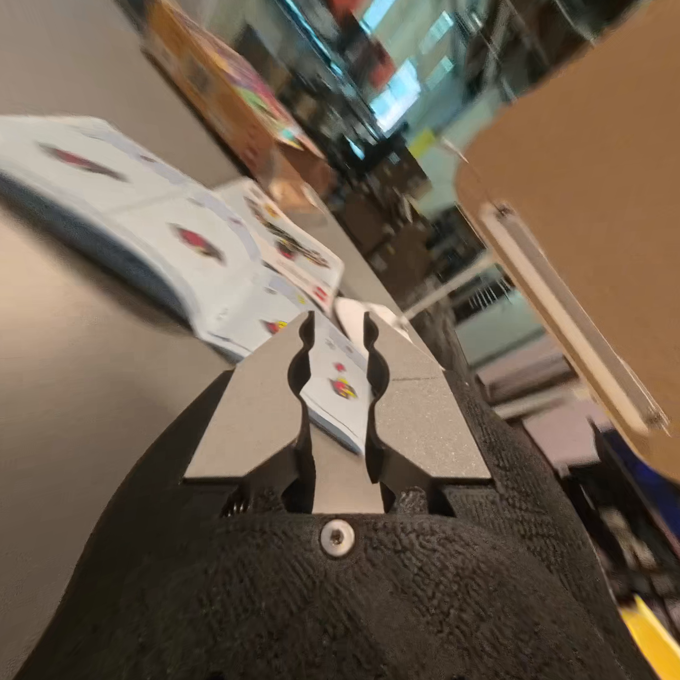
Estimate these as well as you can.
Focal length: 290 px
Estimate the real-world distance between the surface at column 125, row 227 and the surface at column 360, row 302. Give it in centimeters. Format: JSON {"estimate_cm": 24.6}
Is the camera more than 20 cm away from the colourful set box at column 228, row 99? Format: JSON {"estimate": true}
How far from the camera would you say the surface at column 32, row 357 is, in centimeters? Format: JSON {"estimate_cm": 10.2}
